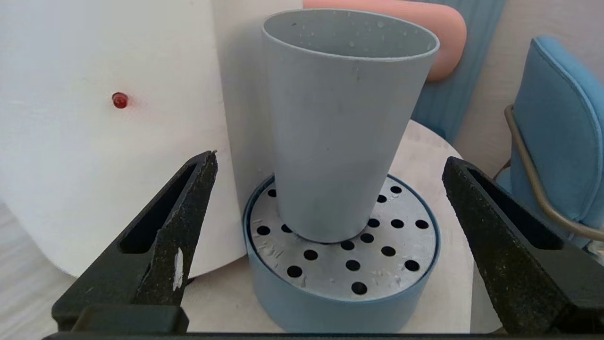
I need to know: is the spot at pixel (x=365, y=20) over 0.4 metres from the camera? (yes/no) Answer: no
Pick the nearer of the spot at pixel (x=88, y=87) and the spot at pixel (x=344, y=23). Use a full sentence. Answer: Of the spot at pixel (x=88, y=87) and the spot at pixel (x=344, y=23), the one in front from the camera's view is the spot at pixel (x=88, y=87).
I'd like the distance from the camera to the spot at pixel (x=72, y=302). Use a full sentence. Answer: In camera coordinates, the spot at pixel (x=72, y=302) has a depth of 0.062 metres.
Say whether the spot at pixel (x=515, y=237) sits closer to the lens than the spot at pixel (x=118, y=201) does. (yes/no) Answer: yes
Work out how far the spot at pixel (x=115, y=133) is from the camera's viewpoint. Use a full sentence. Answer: In this image, the depth of the spot at pixel (x=115, y=133) is roughly 0.130 metres.
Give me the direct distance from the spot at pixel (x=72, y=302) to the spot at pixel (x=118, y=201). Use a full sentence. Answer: In the real scene, the spot at pixel (x=72, y=302) and the spot at pixel (x=118, y=201) are separated by 0.103 metres, point to point.
